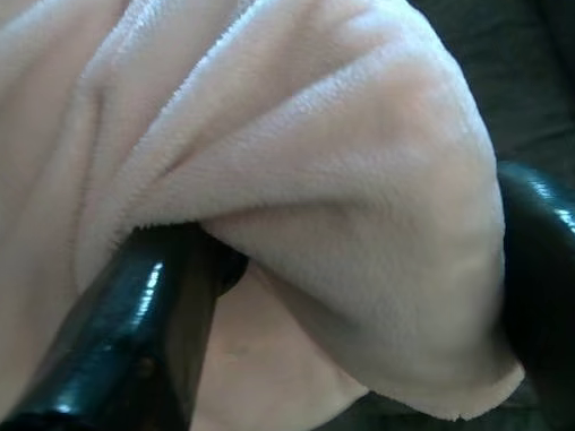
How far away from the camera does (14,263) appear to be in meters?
0.085

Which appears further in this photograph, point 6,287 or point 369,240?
point 6,287

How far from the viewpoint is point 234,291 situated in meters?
0.090

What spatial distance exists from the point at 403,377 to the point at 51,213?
6.7 cm

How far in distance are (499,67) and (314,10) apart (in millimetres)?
395

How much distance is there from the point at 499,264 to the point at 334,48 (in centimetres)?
4.1

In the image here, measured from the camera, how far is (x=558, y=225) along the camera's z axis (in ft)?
0.220

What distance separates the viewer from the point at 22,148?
3.34 inches

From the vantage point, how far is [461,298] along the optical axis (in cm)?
6.6

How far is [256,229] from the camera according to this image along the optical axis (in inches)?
2.79

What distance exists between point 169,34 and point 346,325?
0.058 m

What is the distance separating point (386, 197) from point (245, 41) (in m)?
0.033

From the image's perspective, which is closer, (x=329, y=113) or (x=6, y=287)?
(x=329, y=113)

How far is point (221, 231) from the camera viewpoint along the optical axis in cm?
7.2

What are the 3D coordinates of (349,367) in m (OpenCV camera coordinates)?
(0.011, 0.026, 0.081)

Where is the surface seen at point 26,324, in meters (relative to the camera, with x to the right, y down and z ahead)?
(-0.050, 0.021, 0.086)

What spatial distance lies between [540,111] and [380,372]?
402 millimetres

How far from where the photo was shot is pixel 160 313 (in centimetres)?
5.7

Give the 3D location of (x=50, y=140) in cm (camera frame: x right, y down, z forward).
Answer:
(-4.5, -1.4, 8.5)

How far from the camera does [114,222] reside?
0.232ft
